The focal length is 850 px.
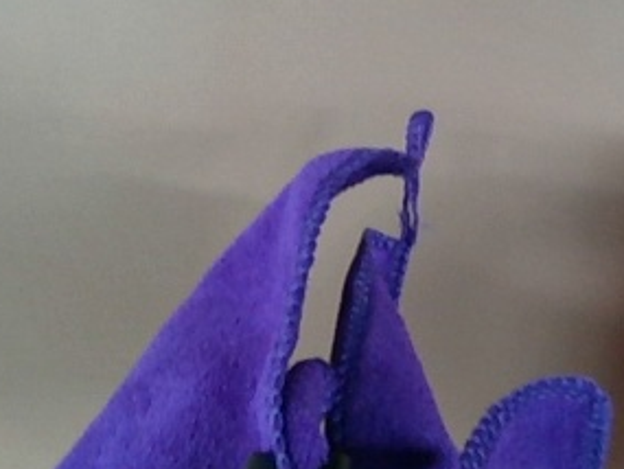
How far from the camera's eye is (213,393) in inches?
6.92

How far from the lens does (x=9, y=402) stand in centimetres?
42.7

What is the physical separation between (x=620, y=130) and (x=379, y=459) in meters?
0.246

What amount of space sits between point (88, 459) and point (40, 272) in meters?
0.238

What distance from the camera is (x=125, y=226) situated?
0.397m

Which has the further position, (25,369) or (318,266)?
(25,369)

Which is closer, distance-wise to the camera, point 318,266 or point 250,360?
point 250,360

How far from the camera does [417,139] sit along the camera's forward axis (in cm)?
35.0

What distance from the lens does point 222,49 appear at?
14.69 inches

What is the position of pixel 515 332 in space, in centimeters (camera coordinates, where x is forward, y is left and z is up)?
(39.7, -9.6, -4.6)

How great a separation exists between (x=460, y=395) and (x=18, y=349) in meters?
0.214

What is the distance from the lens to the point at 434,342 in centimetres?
40.1

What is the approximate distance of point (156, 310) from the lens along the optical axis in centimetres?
40.7

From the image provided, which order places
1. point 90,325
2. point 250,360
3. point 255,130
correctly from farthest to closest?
point 90,325 → point 255,130 → point 250,360

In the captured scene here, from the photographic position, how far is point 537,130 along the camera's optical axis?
372 mm

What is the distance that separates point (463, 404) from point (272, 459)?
268mm

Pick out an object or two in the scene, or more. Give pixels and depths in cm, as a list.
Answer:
- cloth (333, 369): 18.1 cm

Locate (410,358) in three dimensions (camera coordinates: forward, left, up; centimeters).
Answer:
(19.6, -2.3, -2.8)
